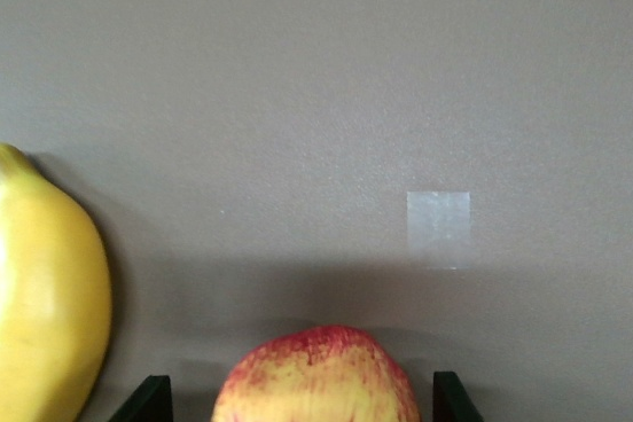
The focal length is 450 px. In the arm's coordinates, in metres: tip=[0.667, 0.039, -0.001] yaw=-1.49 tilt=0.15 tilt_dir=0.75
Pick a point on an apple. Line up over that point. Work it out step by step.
Apple: pixel (317, 417)
Where the gripper would land: (304, 383)
Error right in the image ≈ 0.012 m
Error up in the image ≈ 0.008 m, ignoring height (the point only appears below the landing spot because of the viewpoint)
Image right, in the arm's axes = (cos(yaw), sin(yaw)) = (cos(-1.49), sin(-1.49)) = (0.081, -0.997)
Image up, in the arm's axes = (-sin(yaw), cos(yaw)) = (0.997, 0.081)
Move = error right × image right + error up × image up = 0.012 × (0.081, -0.997) + 0.008 × (0.997, 0.081) = (0.009, -0.011) m
Target = tip + move = (0.667, 0.039) + (0.009, -0.011) = (0.676, 0.028) m
Length of the move = √(0.009² + (-0.011)²) = 0.014 m
Lined up to begin with (within 0.02 m)? 0.014 < 0.02, so yes
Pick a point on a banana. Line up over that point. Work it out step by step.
Banana: pixel (37, 313)
Where the gripper would land: (304, 383)
Error right in the image ≈ -0.089 m
Error up in the image ≈ 0.030 m
Image right, in the arm's axes = (cos(yaw), sin(yaw)) = (cos(-1.49), sin(-1.49)) = (0.081, -0.997)
Image up, in the arm's axes = (-sin(yaw), cos(yaw)) = (0.997, 0.081)
Move = error right × image right + error up × image up = -0.089 × (0.081, -0.997) + 0.030 × (0.997, 0.081) = (0.023, 0.091) m
Target = tip + move = (0.667, 0.039) + (0.023, 0.091) = (0.690, 0.130) m
Length of the move = √(0.023² + 0.091²) = 0.094 m
Lined up to begin with (within 0.02 m)? 0.094 ≥ 0.02, so no
